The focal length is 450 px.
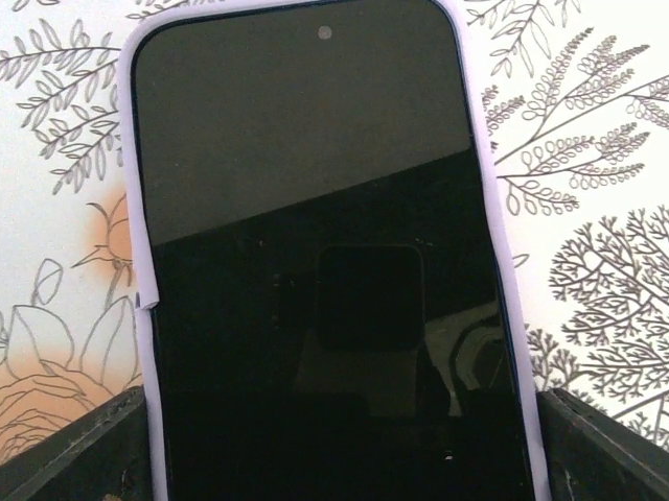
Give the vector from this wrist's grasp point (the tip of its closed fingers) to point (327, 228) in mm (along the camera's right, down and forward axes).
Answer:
(-5, -39, 0)

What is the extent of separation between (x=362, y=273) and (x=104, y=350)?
6.0cm

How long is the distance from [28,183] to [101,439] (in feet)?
0.223

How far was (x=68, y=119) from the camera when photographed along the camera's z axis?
0.351ft

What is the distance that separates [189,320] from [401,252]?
0.046 metres

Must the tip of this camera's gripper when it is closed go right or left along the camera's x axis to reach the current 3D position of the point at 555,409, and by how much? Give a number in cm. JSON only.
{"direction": "right", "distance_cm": 3.5}

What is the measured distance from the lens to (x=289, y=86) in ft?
0.325

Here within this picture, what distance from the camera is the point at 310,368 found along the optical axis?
0.092 metres

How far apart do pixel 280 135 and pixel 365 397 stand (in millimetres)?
58

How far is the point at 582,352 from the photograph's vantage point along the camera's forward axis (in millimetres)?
99

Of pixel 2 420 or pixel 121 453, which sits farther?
pixel 2 420

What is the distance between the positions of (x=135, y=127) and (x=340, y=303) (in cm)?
5.8

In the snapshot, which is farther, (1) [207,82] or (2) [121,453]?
(1) [207,82]

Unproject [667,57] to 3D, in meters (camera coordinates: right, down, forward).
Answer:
(0.080, -0.046, 0.106)

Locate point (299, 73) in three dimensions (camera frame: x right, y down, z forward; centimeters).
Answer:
(-0.8, -3.9, 10.0)

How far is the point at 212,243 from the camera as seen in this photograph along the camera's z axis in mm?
95

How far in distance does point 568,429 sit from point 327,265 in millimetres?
52

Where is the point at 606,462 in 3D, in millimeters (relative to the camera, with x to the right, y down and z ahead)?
(38, 30, 63)

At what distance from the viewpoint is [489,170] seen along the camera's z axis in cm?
9.9

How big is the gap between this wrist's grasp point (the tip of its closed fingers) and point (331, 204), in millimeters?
44

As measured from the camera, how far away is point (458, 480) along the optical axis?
88 millimetres

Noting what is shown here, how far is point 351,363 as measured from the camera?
92 millimetres

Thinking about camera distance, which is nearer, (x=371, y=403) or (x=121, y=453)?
(x=121, y=453)

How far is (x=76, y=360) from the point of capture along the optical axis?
0.101 metres
